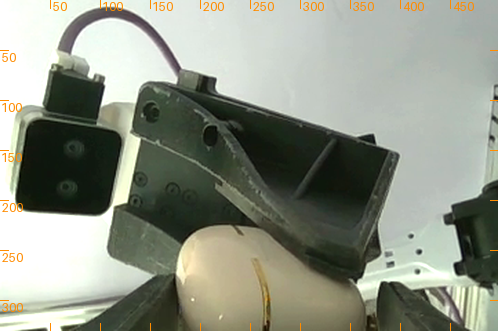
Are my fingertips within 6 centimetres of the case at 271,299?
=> yes
